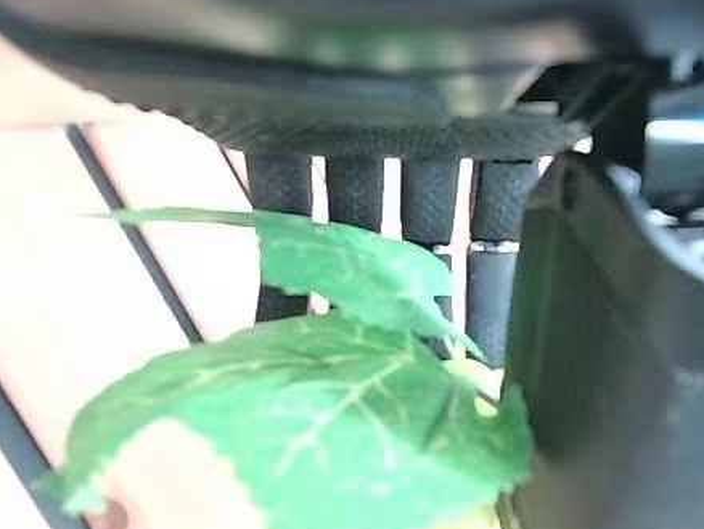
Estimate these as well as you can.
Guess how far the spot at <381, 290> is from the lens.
9.3 cm

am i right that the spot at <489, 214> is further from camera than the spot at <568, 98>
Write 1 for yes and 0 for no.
1

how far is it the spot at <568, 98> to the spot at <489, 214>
6.3 cm

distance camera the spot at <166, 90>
6.3 cm

